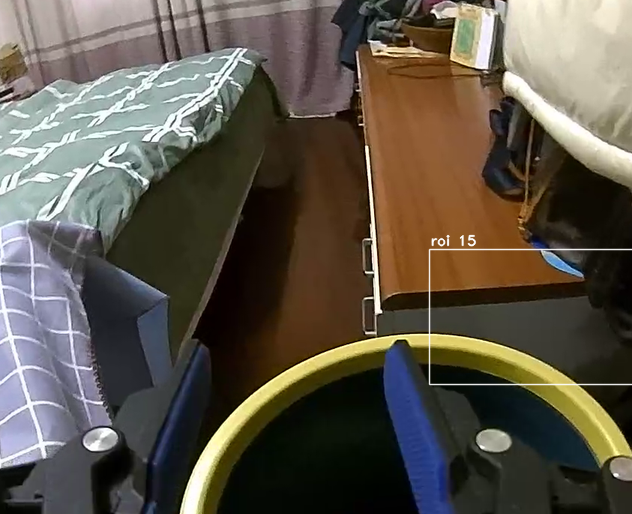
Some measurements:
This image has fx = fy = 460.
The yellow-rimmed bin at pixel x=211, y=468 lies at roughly 21.9 centimetres from the camera.
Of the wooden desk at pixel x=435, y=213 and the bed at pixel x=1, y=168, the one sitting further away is the bed.
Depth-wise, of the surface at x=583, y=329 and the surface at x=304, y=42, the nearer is the surface at x=583, y=329.
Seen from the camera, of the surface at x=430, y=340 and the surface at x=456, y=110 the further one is the surface at x=456, y=110.
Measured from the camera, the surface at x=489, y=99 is 106.6 centimetres away.
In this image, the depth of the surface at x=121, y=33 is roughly 254.8 centimetres.
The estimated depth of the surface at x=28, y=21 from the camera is 245.6 centimetres.
